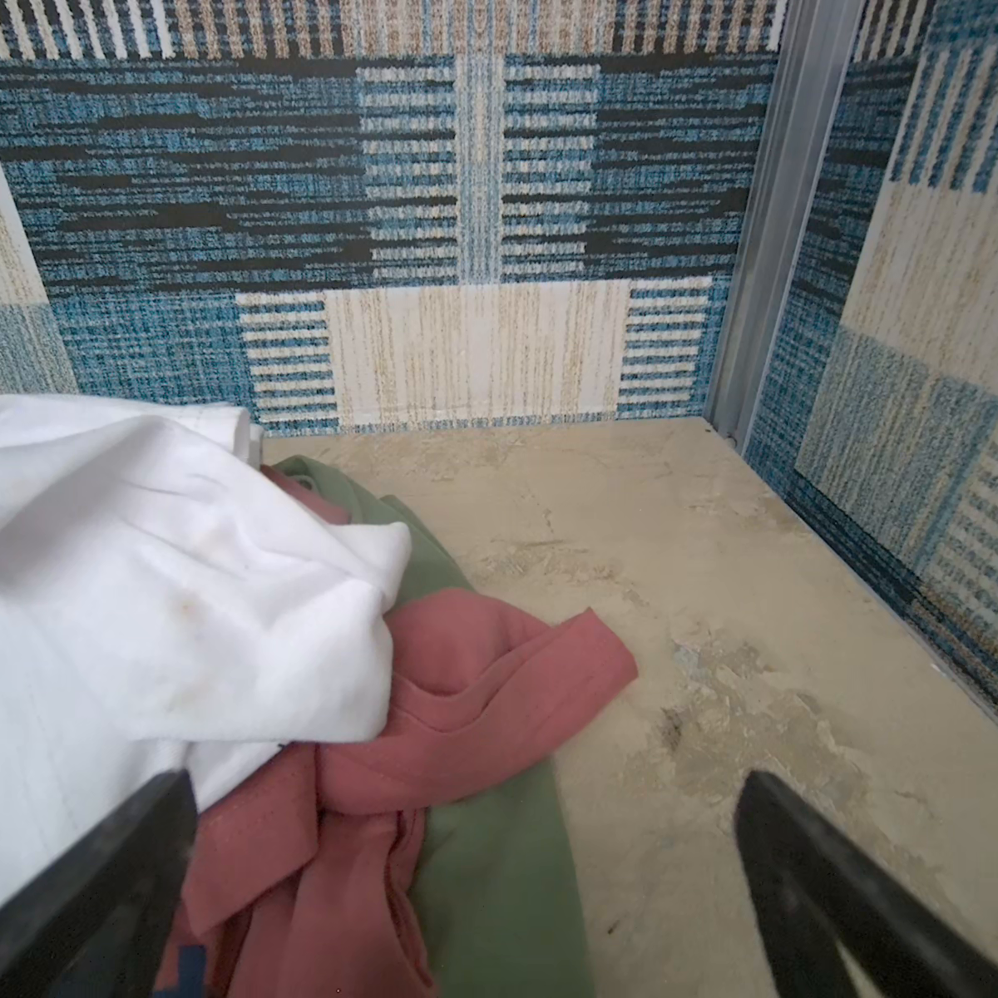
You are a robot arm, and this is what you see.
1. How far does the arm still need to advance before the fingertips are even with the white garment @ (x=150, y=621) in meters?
approx. 0.063 metres
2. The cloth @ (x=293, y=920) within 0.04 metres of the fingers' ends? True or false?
false
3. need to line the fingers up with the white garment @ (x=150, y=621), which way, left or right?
left
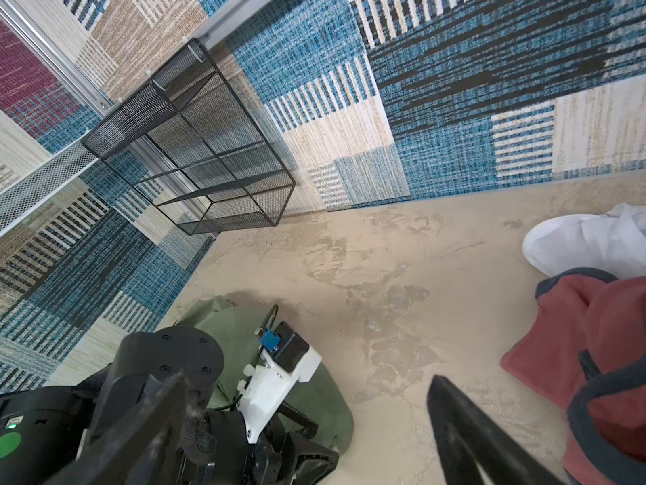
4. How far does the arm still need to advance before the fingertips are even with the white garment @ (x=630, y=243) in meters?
approx. 0.174 metres
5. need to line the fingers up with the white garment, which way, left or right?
right
